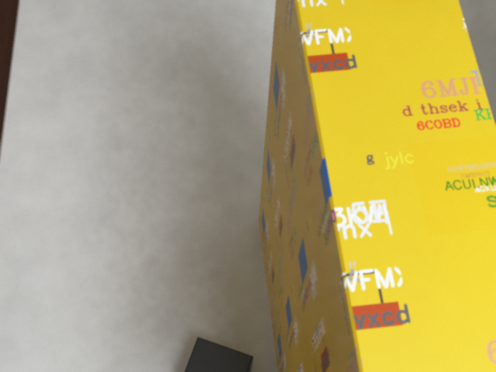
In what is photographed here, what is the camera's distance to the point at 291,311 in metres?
0.333

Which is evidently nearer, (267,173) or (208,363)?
(267,173)

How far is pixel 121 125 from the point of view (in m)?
0.523

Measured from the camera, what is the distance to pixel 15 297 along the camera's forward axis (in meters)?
0.468

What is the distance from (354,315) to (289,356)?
186 millimetres

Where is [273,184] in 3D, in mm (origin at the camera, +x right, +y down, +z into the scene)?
(13, -1, 361)

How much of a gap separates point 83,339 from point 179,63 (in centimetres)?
22.2

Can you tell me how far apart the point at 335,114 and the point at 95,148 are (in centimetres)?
33.5

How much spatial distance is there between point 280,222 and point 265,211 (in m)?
0.083

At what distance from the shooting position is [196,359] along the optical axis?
417 mm

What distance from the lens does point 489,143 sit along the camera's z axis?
20.6cm

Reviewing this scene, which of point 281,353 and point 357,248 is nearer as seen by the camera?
point 357,248

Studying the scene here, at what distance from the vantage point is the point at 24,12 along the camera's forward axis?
22.23 inches

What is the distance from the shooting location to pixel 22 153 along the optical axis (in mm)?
512

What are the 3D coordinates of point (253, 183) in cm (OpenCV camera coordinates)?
(0.4, -0.2, 50.5)

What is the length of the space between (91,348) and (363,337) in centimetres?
31.0

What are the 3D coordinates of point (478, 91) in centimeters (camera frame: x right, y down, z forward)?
(7.0, -2.9, 21.4)

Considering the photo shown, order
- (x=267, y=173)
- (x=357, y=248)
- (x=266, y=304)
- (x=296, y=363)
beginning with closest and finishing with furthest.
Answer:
1. (x=357, y=248)
2. (x=296, y=363)
3. (x=267, y=173)
4. (x=266, y=304)

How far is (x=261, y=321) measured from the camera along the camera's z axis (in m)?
0.463

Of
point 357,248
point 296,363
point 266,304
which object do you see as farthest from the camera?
point 266,304

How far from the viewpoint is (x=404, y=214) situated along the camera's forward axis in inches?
7.73

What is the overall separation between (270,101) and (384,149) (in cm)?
13.5

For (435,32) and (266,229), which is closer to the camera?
(435,32)
